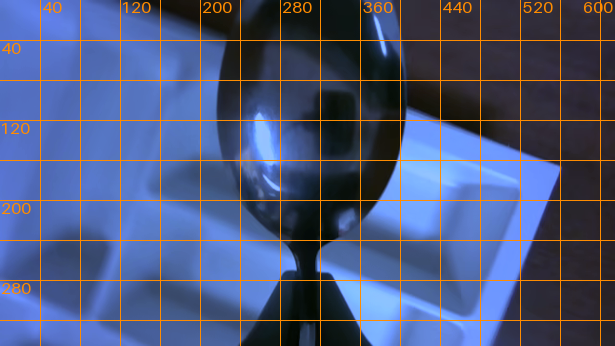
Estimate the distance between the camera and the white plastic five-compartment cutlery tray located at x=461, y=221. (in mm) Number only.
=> 241
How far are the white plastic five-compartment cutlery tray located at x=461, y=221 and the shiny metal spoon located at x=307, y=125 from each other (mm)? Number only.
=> 212
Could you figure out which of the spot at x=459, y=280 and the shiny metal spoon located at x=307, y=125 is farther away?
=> spot at x=459, y=280
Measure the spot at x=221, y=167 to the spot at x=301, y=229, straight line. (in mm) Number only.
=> 197
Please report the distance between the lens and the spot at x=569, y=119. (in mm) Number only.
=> 251
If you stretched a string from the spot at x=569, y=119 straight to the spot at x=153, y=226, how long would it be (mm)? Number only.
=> 344
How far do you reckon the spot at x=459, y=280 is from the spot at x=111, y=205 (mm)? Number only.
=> 290
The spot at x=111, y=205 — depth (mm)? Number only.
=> 272
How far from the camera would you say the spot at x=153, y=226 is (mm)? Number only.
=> 241
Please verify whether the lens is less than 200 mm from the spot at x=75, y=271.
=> No.
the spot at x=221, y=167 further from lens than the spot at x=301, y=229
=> Yes.
